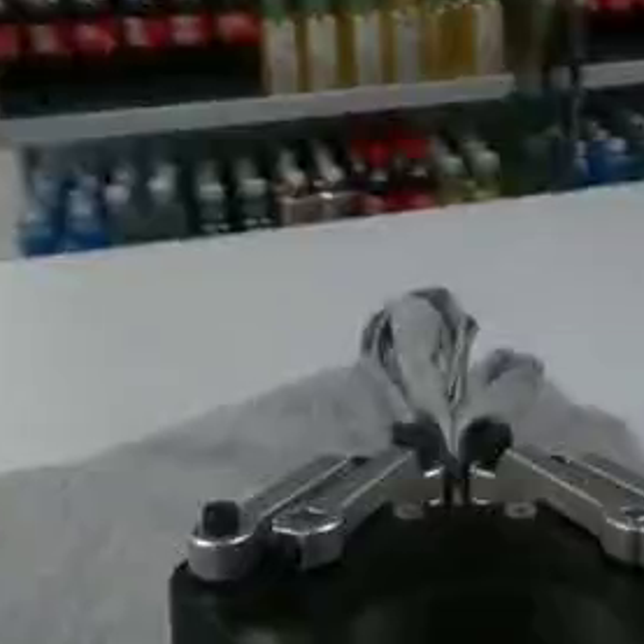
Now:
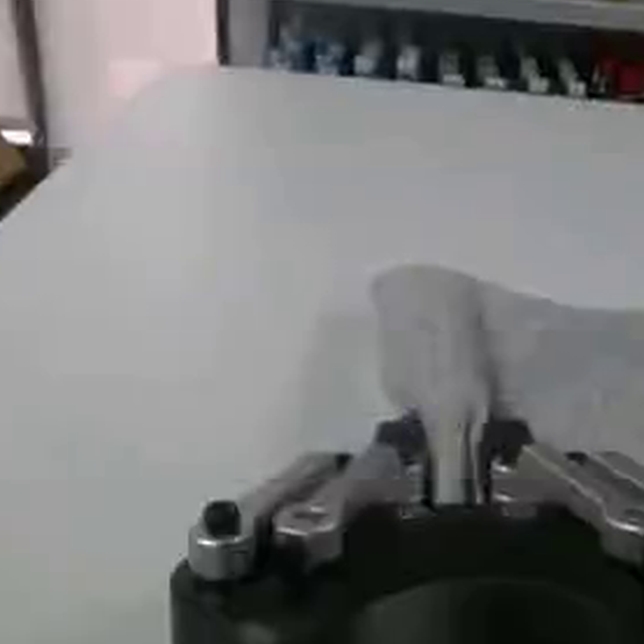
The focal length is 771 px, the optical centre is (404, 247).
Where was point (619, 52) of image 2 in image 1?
[367, 130]
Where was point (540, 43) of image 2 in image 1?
[294, 135]
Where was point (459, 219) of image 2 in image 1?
[77, 410]
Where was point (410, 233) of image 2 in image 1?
[20, 441]
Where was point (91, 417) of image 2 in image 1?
out of view
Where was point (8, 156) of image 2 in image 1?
out of view
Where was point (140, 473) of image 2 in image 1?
out of view
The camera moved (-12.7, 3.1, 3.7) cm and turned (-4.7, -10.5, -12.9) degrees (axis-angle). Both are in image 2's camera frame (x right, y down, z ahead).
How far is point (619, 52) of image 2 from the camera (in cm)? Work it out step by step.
Match in image 1: (367, 130)
Lens distortion: small
With the camera's turn undone = (367, 130) rotated by (4.7, 10.5, 12.9) degrees = (544, 74)
Shift in x = 544 - 619 = -75 px
Pixels from centre = 544 - 404 = 140 px
Depth = (focal length · move right - pixels from centre · move ahead) / shift = (771 · (-12.7) - 140 · 3.7) / (-75) = (-9791.7 - 518) / (-75) = -10309.7 / (-75) = 137.5 cm
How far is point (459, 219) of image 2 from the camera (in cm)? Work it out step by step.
Match in image 1: (77, 410)
Lens distortion: small
With the camera's turn undone = (77, 410) rotated by (4.7, 10.5, 12.9) degrees = (216, 281)
Shift in x = 216 - 459 = -243 px
Pixels from centre = 216 - 404 = -188 px
Depth = (focal length · move right - pixels from centre · move ahead) / shift = (771 · (-12.7) - (-188) · 3.7) / (-243) = (-9791.7 - (-695.6)) / (-243) = -9096.1 / (-243) = 37.4 cm
